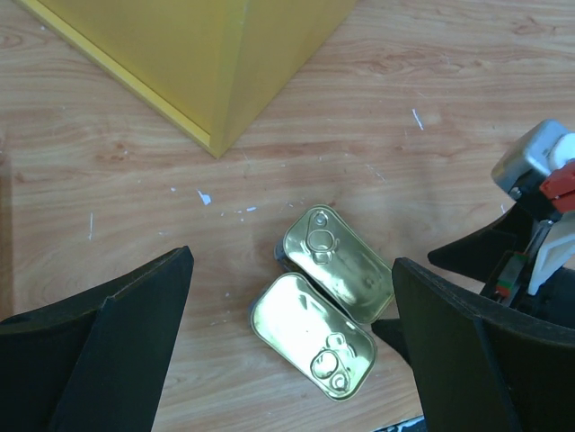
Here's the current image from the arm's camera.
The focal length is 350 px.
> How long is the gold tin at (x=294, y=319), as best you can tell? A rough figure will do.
10 centimetres or so.
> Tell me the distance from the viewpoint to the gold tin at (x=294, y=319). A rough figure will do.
Looks like 26 centimetres.
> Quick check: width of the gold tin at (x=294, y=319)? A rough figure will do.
roughly 5 centimetres
